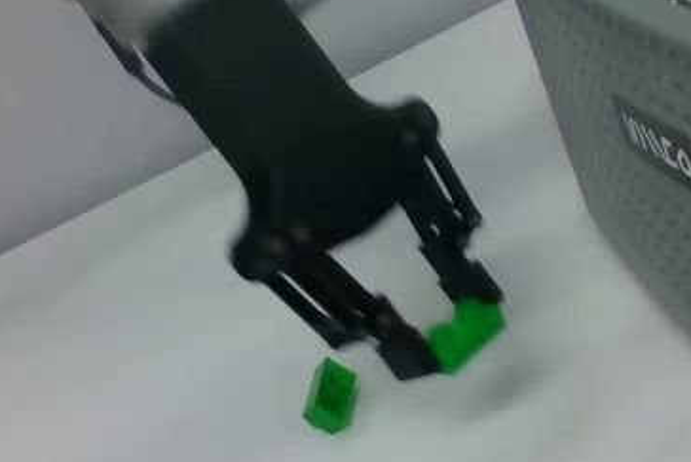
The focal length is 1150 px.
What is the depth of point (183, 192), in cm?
75.8
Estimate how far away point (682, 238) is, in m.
0.382
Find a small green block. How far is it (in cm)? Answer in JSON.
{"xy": [333, 392], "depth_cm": 49.4}
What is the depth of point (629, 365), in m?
0.446
